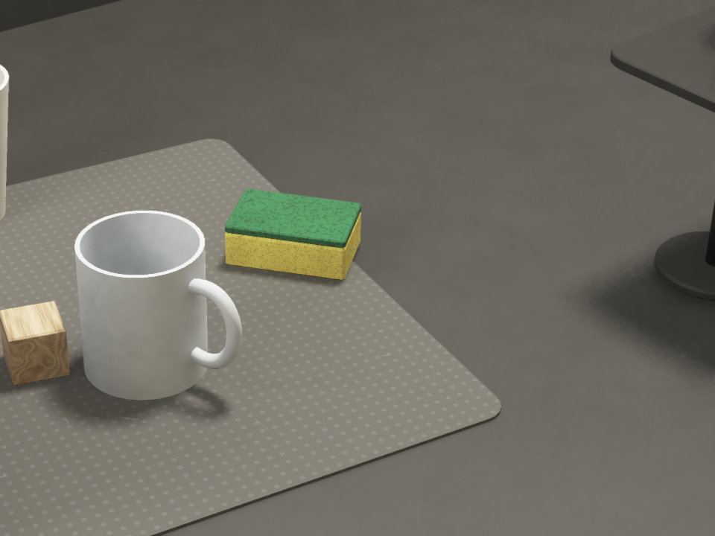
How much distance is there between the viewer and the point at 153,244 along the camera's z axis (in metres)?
1.13

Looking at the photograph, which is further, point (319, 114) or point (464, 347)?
point (319, 114)

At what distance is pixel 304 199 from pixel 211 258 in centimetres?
8.3

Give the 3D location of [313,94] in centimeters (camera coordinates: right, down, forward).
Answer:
(-3.9, -15.4, 149.1)

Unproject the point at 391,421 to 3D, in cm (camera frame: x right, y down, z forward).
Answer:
(2.2, 9.9, 108.6)

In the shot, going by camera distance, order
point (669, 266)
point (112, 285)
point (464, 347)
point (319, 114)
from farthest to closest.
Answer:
1. point (319, 114)
2. point (669, 266)
3. point (464, 347)
4. point (112, 285)

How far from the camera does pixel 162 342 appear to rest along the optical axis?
1.08m

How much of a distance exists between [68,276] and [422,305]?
0.26 meters

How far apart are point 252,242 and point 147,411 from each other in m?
0.18

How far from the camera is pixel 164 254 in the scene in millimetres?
1132

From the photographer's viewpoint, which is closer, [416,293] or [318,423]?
[318,423]

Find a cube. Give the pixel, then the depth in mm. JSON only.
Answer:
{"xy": [34, 343], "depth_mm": 1097}

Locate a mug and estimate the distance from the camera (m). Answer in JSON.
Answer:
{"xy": [150, 312], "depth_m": 1.064}

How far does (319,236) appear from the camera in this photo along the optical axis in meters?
1.21

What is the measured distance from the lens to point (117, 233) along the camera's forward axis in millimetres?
1119

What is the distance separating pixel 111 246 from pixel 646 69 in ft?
1.24

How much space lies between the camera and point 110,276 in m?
1.05

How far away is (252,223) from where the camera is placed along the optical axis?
1.23 m

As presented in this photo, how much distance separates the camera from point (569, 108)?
147.9 cm
